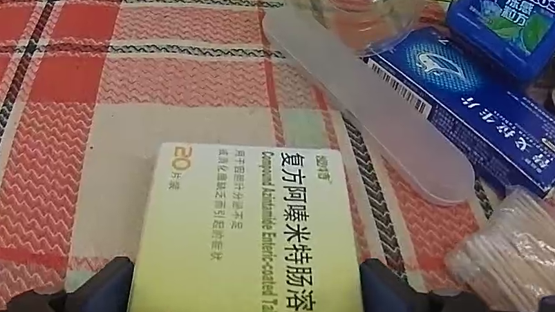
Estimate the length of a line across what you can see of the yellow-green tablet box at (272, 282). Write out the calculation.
Physical size ≈ 6.5 cm
Endpoints: (132, 282), (360, 283)
Apparent size = sqrt((360 - 132)^2 + (283 - 282)^2) = 228 px
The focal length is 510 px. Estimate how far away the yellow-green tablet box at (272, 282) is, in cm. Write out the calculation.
Distance from the camera = focal length * physical size / apparent size = 510 * 6.5 / 228 = 14.5 cm
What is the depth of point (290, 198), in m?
0.17
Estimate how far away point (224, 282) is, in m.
0.14
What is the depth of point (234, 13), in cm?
27.9
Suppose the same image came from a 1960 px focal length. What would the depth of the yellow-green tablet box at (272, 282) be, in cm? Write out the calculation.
Distance from the camera = focal length * physical size / apparent size = 1960 * 6.5 / 228 = 55.9 cm
